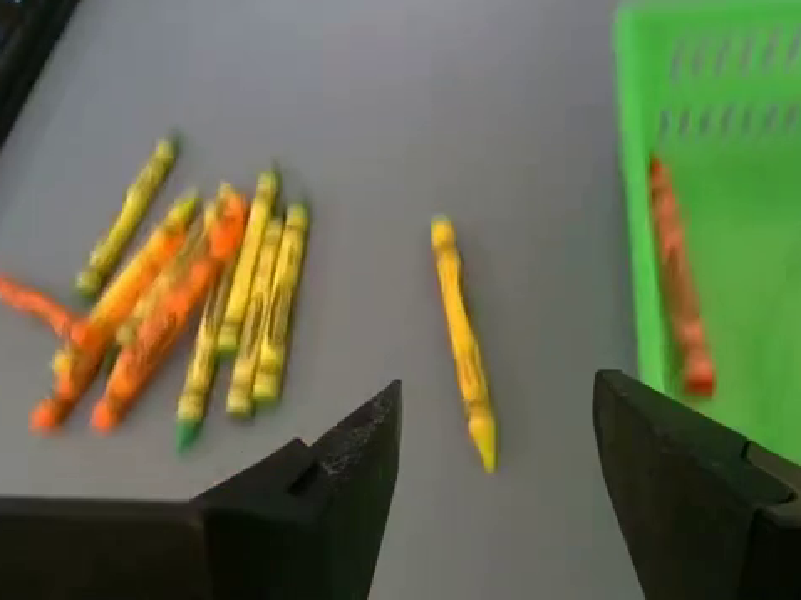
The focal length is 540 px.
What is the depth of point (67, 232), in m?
0.249
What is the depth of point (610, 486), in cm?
9.4
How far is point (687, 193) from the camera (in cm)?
19.7
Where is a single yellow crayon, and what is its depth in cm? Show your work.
Position in the image: (461, 346)
Endpoints: (437, 216), (492, 472)
Size in pixels = √((492 - 437)² + (472 - 216)²) = 262 px
Actual size ≈ 9.4 cm
Distance from the camera = focal length × actual size / size in pixels = 540 × 9.4 / 262 = 19.4 cm
